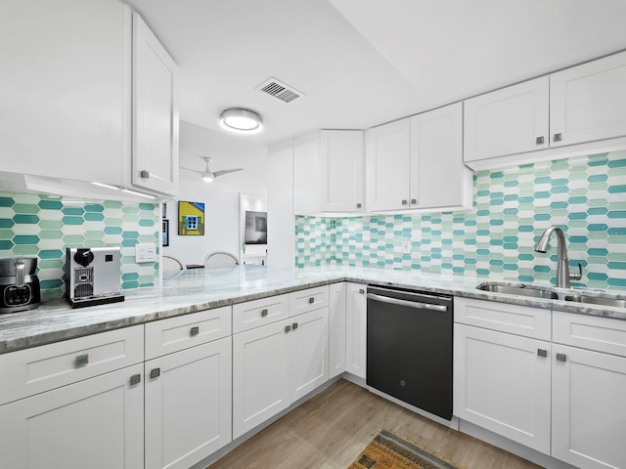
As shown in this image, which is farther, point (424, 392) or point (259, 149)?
point (259, 149)

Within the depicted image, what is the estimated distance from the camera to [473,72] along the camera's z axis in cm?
168

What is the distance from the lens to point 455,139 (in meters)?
2.04

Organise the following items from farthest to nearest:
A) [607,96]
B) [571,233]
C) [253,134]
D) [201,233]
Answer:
[201,233], [253,134], [571,233], [607,96]

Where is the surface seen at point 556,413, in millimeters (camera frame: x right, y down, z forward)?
(1238, 914, 1426)

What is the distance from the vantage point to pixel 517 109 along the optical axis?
1781 millimetres

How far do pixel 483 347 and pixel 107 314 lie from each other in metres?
1.96

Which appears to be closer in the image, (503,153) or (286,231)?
(503,153)

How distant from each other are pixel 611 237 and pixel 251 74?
95.2 inches

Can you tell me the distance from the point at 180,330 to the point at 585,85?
251 cm

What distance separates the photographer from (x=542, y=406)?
1.46m

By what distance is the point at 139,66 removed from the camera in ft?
4.18

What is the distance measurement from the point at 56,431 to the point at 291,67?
1.97 metres

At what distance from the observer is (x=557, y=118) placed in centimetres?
165

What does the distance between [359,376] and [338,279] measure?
817 millimetres

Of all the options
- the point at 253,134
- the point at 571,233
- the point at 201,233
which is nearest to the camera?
the point at 571,233

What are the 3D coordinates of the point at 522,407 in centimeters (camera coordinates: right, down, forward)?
(114, 95, 152)

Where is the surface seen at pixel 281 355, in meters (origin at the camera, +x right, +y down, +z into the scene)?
(-0.20, 0.78, 1.80)

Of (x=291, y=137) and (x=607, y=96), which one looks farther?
(x=291, y=137)

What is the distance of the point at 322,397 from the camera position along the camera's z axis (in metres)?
2.18

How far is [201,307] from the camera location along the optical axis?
136 cm

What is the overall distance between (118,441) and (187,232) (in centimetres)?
488

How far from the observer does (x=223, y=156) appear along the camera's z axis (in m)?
4.02
